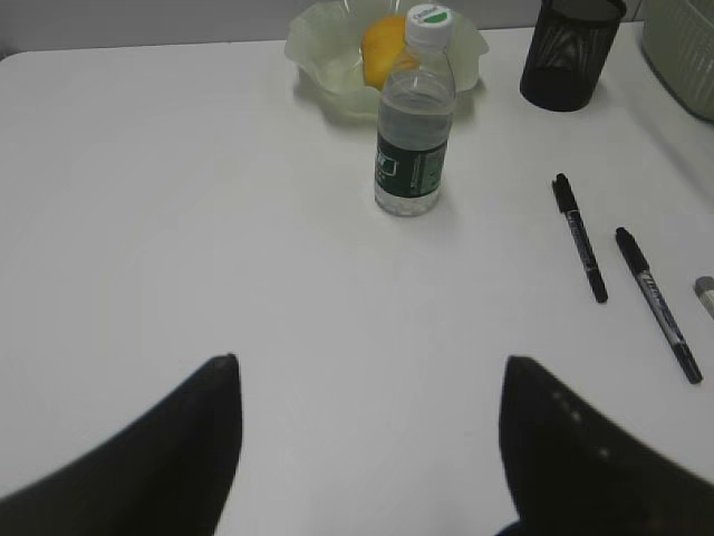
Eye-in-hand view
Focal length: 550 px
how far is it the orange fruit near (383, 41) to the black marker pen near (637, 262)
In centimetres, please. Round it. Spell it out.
thirty-three centimetres
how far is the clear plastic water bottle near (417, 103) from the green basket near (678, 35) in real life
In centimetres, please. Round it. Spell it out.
thirty-nine centimetres
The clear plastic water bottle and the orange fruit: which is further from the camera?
the orange fruit
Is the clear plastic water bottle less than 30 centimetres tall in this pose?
yes
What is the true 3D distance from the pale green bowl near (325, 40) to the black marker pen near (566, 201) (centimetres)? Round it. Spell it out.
thirty-three centimetres
